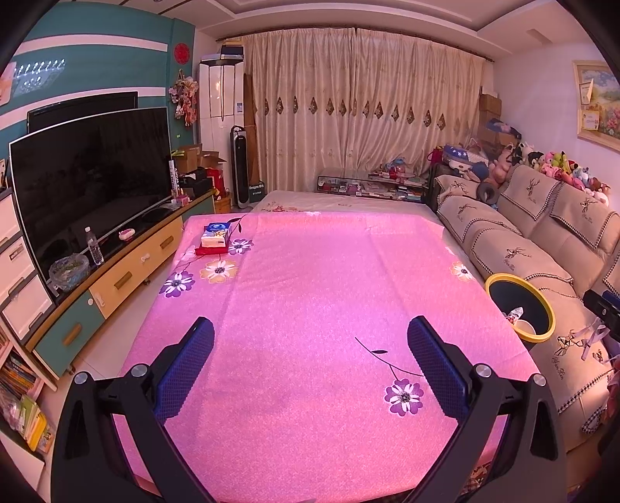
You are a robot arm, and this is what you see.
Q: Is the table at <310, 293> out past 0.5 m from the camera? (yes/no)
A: No
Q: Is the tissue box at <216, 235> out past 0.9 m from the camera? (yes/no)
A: No
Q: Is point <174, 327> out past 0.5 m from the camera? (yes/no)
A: No
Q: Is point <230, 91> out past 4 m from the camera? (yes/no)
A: No
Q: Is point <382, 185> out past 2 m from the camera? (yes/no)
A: Yes
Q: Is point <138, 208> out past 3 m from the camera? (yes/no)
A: No
